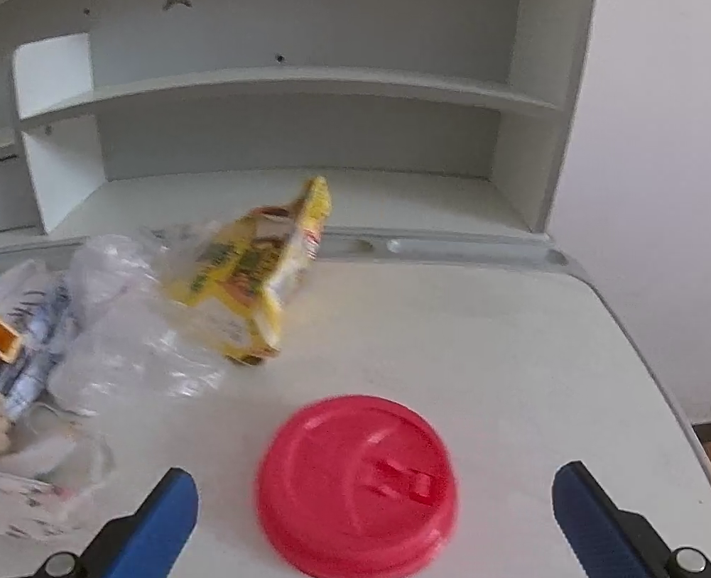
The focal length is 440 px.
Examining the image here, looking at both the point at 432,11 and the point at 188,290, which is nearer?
the point at 188,290

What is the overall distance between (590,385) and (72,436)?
28.3 centimetres

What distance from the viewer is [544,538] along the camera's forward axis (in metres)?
0.149

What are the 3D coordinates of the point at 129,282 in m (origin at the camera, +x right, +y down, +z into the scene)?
(-0.119, -0.007, 0.210)

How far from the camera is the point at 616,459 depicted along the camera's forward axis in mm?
184

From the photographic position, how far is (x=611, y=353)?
25.4 centimetres

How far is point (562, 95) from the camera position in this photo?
1.068 ft

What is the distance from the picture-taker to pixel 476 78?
44.3cm

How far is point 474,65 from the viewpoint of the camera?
43.6cm

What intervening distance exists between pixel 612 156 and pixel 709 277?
363 mm

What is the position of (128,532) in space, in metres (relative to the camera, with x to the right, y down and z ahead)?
(-0.048, 0.048, 0.072)

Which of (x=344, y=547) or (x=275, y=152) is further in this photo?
(x=275, y=152)

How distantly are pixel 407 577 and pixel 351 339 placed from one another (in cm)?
14.1

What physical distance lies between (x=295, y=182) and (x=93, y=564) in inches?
17.14

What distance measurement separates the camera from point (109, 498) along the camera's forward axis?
0.506 ft

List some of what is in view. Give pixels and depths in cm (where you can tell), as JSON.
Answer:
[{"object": "yellow snack bag", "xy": [253, 277]}, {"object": "red plastic lid", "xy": [356, 500], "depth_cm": 15.2}, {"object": "crumpled clear wrapper", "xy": [126, 341]}]

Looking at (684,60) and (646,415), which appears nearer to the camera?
(646,415)

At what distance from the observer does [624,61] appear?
0.453 meters
